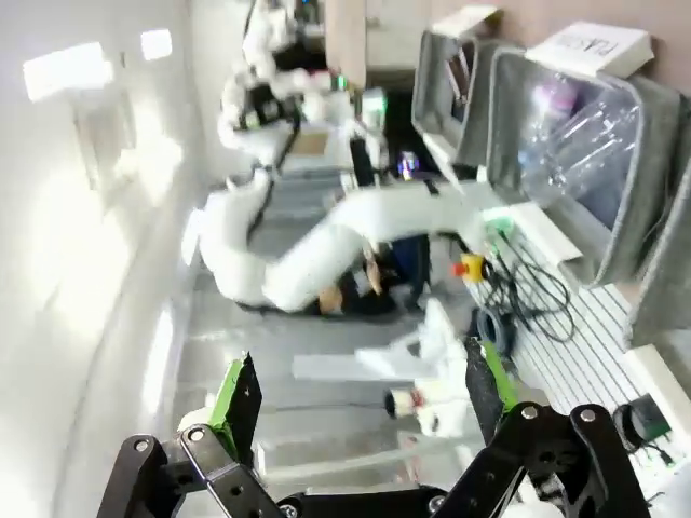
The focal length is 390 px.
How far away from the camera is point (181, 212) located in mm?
4186

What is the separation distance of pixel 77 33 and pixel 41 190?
1.165 m

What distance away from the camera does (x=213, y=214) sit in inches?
37.41

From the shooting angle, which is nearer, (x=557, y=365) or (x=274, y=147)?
(x=557, y=365)

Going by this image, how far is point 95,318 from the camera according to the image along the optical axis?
7.223ft

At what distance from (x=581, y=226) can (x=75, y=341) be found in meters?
2.483

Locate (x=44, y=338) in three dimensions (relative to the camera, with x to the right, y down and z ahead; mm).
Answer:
(-1604, 382, 1643)

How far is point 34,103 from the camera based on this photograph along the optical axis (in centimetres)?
153.4

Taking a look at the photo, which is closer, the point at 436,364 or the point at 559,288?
the point at 559,288

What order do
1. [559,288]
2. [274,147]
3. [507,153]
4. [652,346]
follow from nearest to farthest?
[652,346], [507,153], [559,288], [274,147]

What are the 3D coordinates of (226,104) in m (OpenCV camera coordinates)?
(-0.275, -0.375, 0.829)

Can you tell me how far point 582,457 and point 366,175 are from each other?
200.5 centimetres

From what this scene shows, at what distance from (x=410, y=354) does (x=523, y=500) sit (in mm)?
563

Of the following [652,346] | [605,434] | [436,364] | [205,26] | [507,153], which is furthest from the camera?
[205,26]

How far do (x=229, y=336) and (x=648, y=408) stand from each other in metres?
3.404

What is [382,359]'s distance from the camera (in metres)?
1.137

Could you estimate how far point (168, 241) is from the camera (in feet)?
12.120

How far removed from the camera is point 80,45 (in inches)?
75.66

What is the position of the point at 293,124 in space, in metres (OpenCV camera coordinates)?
(-0.124, -0.339, 0.894)

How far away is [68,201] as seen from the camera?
1967mm

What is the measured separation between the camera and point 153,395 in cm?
281.8

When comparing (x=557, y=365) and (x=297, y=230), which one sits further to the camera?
(x=297, y=230)

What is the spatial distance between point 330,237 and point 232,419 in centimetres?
78.7
